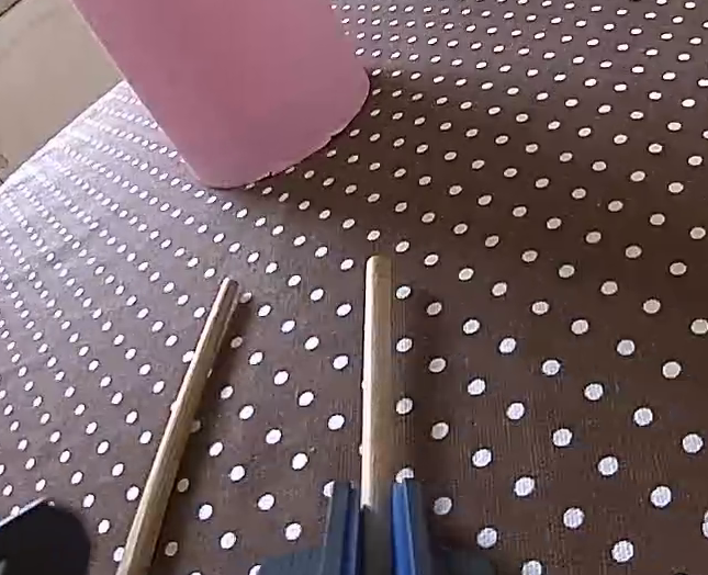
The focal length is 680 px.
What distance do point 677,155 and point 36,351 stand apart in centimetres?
23.3

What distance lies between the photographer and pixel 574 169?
182 millimetres

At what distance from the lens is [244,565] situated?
14.1 cm

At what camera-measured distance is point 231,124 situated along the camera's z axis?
226 mm

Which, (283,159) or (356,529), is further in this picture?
(283,159)

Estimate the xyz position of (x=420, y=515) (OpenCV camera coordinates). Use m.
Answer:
(0.011, 0.036, 0.104)

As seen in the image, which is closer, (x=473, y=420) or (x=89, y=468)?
(x=473, y=420)

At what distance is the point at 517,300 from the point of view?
0.523 feet

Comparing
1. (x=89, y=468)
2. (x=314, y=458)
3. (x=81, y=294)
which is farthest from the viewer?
(x=81, y=294)

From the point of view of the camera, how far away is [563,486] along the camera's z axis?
12.3 centimetres

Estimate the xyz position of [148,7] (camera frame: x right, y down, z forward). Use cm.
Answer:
(-6.4, -8.8, 19.1)

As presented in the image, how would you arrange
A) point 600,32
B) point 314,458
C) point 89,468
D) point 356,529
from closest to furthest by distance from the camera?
point 356,529
point 314,458
point 89,468
point 600,32

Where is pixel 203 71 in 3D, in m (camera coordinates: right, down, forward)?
(-0.049, -0.071, 0.211)

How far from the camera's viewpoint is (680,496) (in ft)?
0.36

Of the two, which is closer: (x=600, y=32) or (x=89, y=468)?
(x=89, y=468)

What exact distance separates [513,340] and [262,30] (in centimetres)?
12.9

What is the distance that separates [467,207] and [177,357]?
3.81 inches

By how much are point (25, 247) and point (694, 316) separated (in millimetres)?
304

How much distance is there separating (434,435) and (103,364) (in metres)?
0.12

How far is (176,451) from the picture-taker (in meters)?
0.17

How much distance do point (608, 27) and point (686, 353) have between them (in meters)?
0.15

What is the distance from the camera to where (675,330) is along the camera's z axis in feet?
0.44

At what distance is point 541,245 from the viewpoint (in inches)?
6.63
